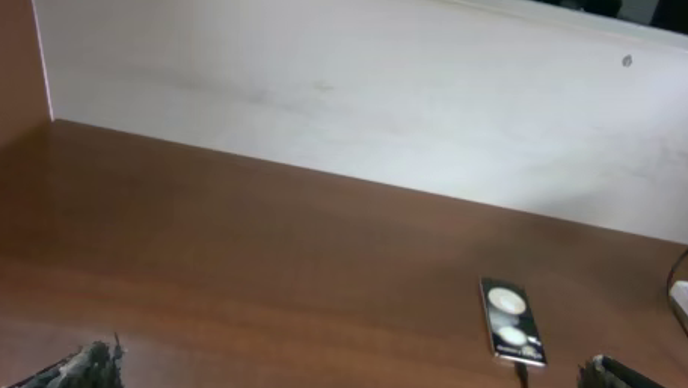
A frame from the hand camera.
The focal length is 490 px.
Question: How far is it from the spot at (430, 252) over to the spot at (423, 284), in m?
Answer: 0.092 m

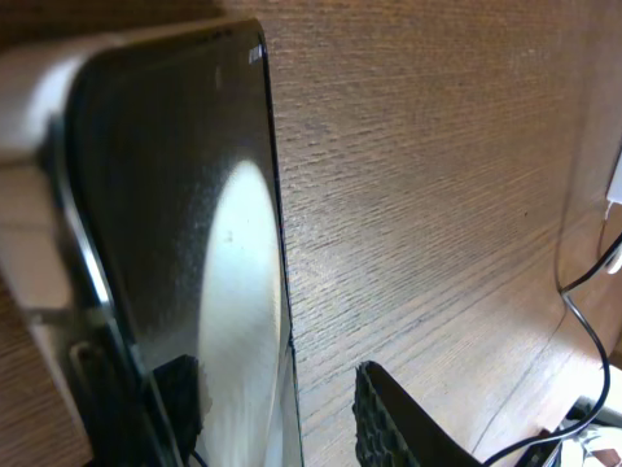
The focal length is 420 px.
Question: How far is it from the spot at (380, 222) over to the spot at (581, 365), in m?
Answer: 0.525 m

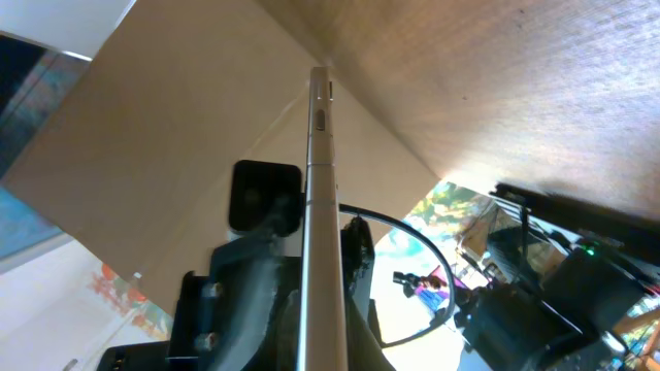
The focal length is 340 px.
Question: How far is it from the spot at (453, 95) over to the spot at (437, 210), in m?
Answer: 1.775 m

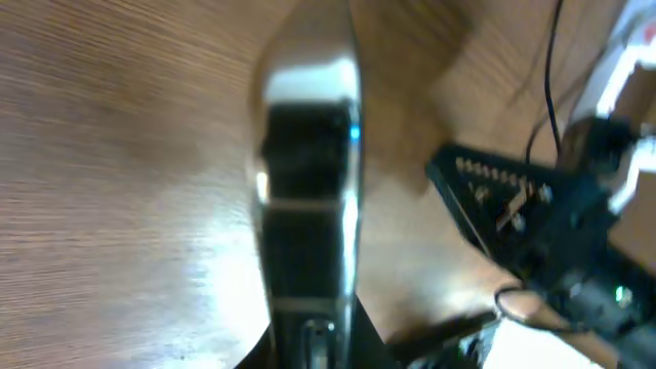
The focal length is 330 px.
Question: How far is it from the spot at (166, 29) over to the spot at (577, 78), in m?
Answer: 0.496 m

